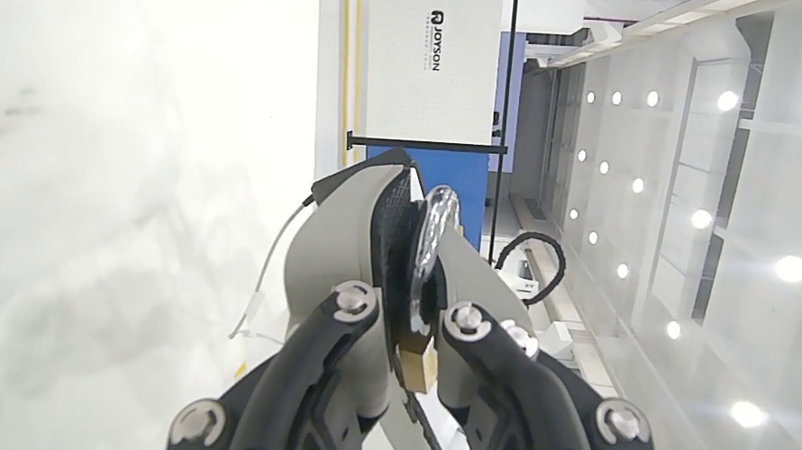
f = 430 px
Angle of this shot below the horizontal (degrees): 6
